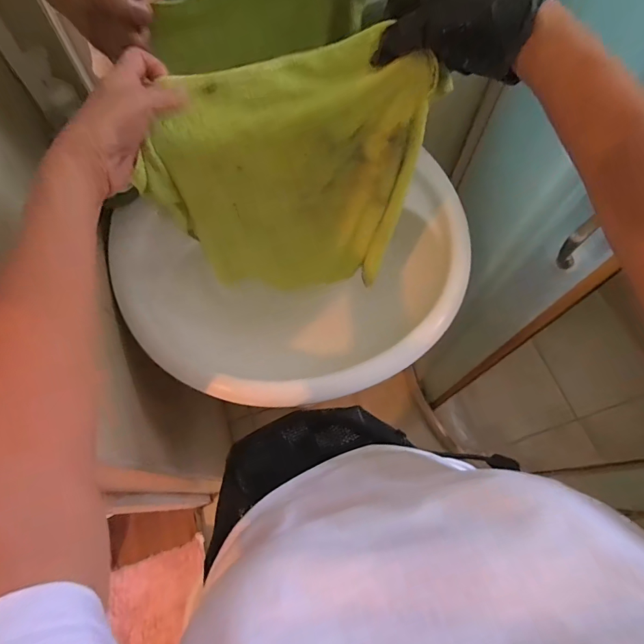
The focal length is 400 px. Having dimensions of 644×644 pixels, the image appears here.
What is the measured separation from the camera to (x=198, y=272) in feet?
2.062

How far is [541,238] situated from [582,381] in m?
0.912

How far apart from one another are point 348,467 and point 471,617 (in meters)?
0.179

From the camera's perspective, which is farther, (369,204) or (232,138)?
(369,204)

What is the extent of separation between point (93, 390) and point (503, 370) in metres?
1.461

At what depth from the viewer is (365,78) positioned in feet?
1.145

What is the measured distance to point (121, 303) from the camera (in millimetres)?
576

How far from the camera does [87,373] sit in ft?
0.830

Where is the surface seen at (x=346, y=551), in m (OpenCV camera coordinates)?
(0.013, 0.118, 0.204)

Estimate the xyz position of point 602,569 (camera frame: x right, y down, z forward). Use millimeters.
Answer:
(120, 106, 171)

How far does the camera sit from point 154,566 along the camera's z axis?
1100 millimetres

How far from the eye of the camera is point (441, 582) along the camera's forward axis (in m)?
0.182

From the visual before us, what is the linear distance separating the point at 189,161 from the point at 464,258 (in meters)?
0.409

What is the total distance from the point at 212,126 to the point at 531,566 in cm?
39.0

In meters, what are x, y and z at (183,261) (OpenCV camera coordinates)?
(-0.216, -0.095, 0.623)

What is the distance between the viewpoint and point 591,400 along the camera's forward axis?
1.287m

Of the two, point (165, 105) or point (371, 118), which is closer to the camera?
point (165, 105)

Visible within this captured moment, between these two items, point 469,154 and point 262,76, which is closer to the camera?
point 262,76

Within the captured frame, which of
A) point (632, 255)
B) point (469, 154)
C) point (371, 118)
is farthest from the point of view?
point (469, 154)

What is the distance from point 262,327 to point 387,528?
47.5 centimetres

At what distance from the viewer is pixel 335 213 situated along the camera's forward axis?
20.59 inches

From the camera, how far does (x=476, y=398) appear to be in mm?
1507

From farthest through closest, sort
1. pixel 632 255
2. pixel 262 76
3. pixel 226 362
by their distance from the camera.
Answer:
pixel 226 362
pixel 262 76
pixel 632 255
